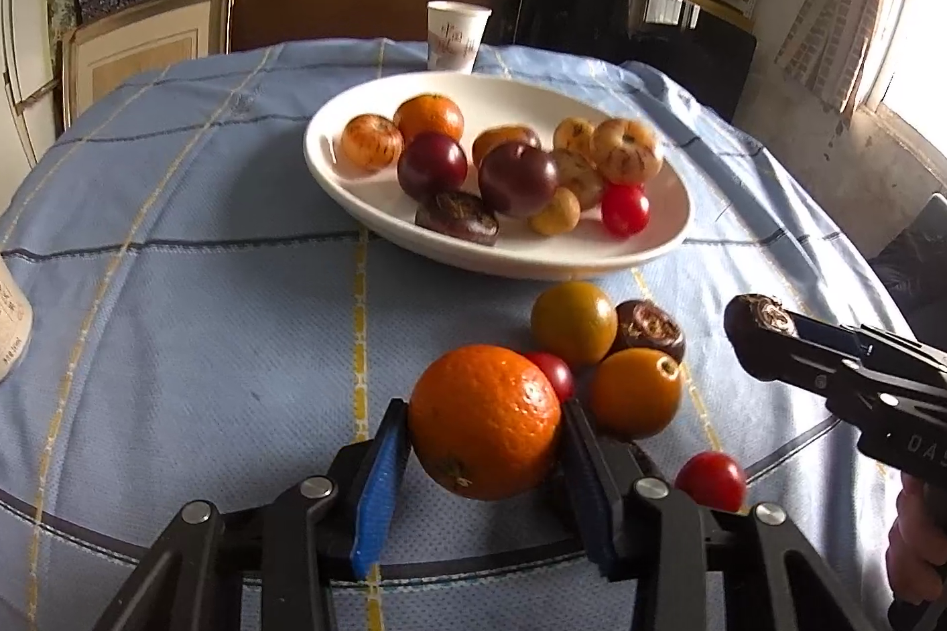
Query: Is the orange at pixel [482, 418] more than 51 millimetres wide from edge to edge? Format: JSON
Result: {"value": false}
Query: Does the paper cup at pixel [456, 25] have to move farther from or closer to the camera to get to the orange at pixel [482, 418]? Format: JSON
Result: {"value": "closer"}
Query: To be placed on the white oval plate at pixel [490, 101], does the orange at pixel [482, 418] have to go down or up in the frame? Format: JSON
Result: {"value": "up"}
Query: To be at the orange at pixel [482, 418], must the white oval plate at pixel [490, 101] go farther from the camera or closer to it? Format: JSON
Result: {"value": "closer"}
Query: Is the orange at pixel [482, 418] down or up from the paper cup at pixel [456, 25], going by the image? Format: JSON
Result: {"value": "down"}
